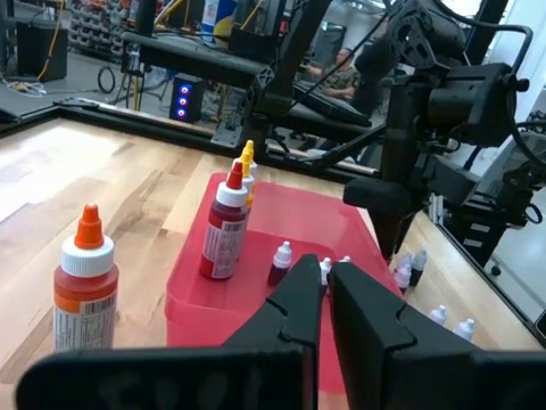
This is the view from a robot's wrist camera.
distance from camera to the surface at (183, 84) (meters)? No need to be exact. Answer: 2.70
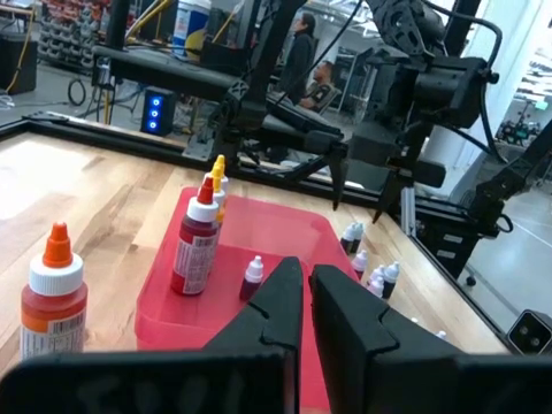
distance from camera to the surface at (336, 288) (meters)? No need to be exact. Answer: 0.08
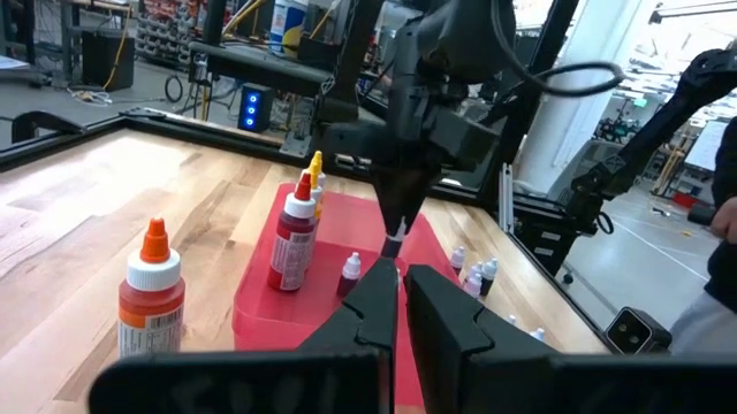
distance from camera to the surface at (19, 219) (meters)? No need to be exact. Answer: 0.37
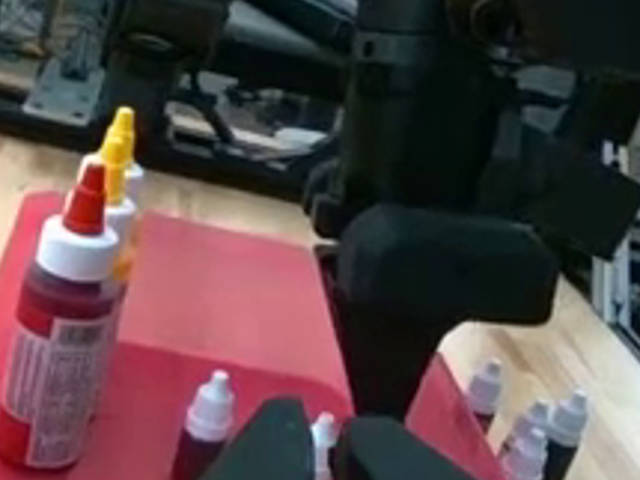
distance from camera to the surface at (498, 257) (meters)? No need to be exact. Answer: 0.33
